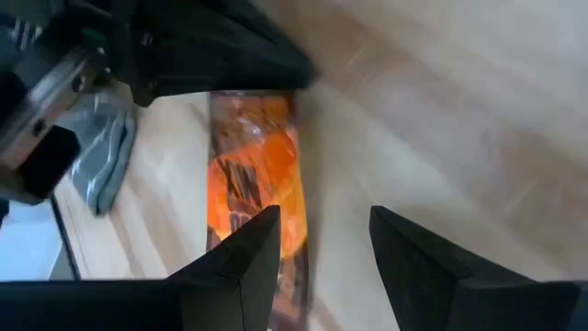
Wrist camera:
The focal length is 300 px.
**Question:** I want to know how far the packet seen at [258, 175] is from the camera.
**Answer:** about 14.7 cm

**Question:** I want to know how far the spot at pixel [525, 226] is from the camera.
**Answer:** about 9.7 cm

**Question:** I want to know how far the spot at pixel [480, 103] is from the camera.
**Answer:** about 10.6 cm

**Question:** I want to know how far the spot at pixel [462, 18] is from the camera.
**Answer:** about 11.0 cm

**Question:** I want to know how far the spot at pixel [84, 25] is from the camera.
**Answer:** about 10.7 cm

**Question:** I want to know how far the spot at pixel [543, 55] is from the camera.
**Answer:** about 9.6 cm

